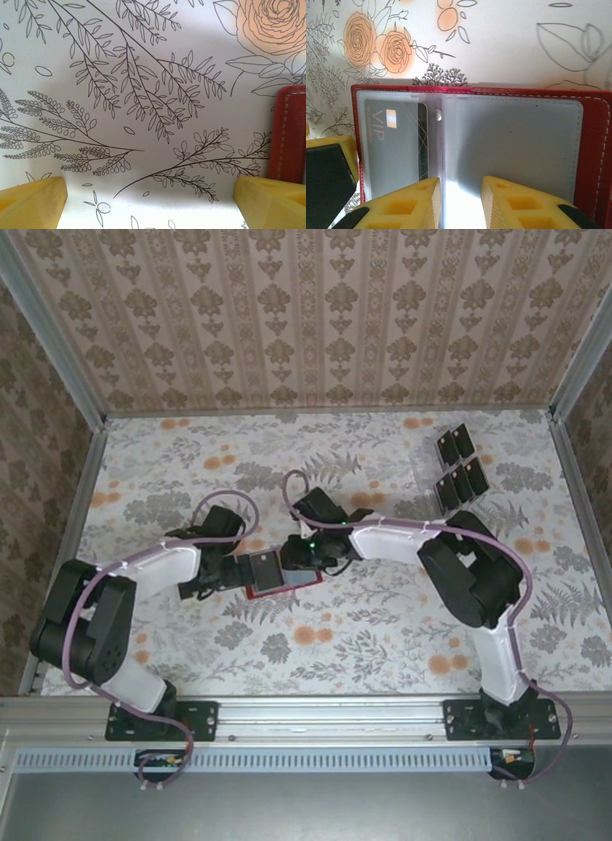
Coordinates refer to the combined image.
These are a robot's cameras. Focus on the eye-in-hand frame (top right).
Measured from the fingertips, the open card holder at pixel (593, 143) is 0.060 metres away.
